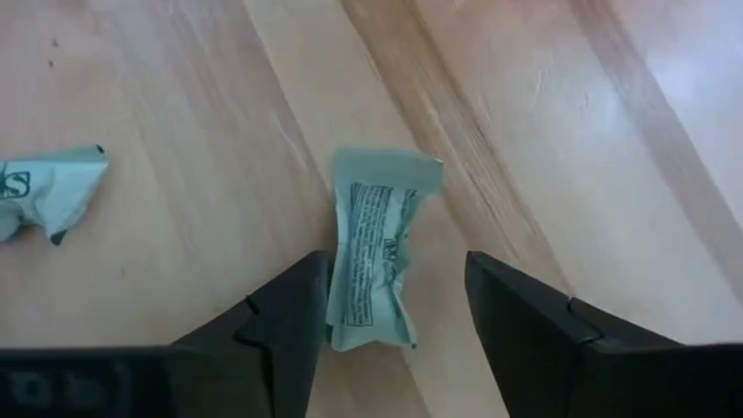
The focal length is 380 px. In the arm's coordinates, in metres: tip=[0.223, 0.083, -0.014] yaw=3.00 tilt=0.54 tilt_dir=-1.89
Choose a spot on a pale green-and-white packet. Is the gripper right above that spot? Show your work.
Pale green-and-white packet: at (386, 179)
Spot straight below the gripper: (406, 272)
Offset right in the picture ≈ -0.007 m
Offset up in the picture ≈ 0.026 m
Picture right, in the arm's axes = (cos(yaw), sin(yaw)) = (cos(3.00), sin(3.00)) = (-0.990, 0.141)
Picture up, in the arm's axes = (-sin(yaw), cos(yaw)) = (-0.141, -0.990)
Move = offset right * picture right + offset up * picture up = -0.007 * (-0.990, 0.141) + 0.026 * (-0.141, -0.990) = (0.003, -0.027) m
Target = tip + move = (0.223, 0.083) + (0.003, -0.027) = (0.226, 0.056) m
Length of the move = sqrt(0.003^2 + (-0.027)^2) = 0.027 m
Lined up (within 0.02 m)? 0.027 >= 0.02, so no
